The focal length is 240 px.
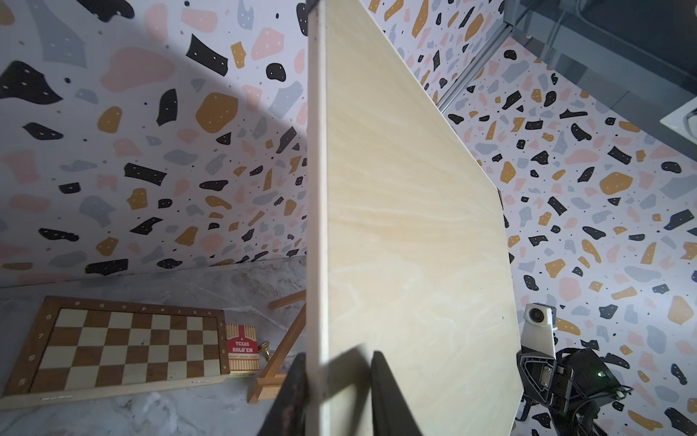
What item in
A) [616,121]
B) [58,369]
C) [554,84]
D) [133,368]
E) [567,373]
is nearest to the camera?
[58,369]

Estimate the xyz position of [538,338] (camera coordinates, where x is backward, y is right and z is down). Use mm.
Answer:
(-400, 318, 170)

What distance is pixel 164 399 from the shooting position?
13.84 inches

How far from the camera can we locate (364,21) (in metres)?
0.126

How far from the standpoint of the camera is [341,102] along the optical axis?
0.330 feet

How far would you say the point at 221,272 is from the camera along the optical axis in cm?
58.5

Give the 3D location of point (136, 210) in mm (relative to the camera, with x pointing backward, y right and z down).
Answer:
(-389, -331, -24)

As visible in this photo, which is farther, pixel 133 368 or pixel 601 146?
pixel 601 146

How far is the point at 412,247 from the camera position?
130 mm

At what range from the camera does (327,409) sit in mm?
72

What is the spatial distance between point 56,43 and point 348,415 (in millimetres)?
371

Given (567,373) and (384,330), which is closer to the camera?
(384,330)

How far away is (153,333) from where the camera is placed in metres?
0.373

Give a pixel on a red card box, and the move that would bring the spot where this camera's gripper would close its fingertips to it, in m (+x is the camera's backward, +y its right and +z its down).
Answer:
(243,348), offset (-0.373, -0.194, 0.168)

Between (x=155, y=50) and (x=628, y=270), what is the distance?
1056 mm

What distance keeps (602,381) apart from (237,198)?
0.710m

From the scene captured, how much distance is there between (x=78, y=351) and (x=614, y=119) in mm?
1193

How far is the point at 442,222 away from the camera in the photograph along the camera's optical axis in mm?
170

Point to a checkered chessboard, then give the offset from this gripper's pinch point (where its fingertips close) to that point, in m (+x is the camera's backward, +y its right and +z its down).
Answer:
[124, 347], offset (-0.240, -0.303, 0.105)
